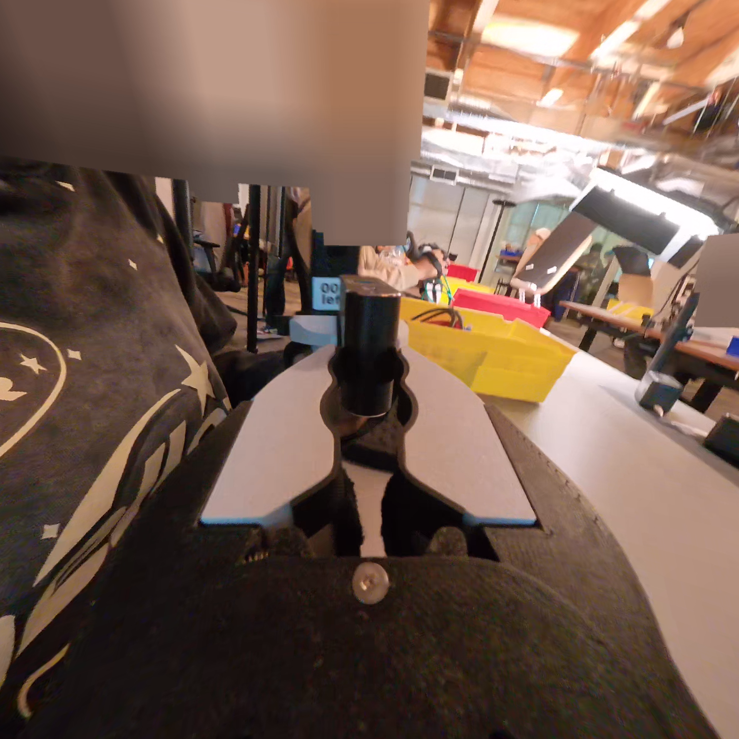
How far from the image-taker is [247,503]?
6.6 centimetres

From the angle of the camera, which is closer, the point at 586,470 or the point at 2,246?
the point at 2,246

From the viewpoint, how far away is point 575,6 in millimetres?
3114

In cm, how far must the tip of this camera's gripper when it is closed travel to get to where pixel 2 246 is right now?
19.2

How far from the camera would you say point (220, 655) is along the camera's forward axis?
4.2cm

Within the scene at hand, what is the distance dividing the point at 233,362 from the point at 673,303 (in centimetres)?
353.6

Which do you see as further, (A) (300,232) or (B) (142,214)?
(A) (300,232)

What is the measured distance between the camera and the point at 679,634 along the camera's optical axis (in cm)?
21.0

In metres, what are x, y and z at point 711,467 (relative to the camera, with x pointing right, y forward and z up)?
(0.487, 0.441, -0.139)

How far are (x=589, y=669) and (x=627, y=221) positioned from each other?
95.9 cm

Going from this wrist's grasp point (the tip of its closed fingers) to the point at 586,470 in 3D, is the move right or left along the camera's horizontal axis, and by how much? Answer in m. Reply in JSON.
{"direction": "right", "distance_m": 0.261}

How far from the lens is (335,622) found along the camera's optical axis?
0.04 meters

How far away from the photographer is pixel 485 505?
0.216 ft

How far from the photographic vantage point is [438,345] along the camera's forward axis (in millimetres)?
475

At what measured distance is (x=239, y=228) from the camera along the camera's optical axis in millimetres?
2477

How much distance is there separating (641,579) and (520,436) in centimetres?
28.1

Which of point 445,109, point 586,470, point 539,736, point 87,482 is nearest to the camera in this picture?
point 539,736

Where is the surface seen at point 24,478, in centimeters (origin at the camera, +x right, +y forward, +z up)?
(-14.4, 12.9, -4.5)

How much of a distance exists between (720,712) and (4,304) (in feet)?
1.42

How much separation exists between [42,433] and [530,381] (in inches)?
21.54

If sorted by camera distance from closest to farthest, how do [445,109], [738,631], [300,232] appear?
[738,631] → [300,232] → [445,109]

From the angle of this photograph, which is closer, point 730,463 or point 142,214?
point 142,214

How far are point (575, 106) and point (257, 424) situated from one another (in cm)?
605.1

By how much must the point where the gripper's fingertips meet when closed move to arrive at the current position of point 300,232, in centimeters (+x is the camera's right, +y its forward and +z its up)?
(-20.9, 79.1, 40.5)

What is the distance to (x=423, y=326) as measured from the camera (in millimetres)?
460

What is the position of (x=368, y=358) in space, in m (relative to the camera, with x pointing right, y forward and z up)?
(0.000, 0.123, 0.005)

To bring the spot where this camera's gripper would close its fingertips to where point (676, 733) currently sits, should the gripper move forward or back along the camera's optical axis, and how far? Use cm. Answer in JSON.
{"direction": "back", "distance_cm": 10.5}
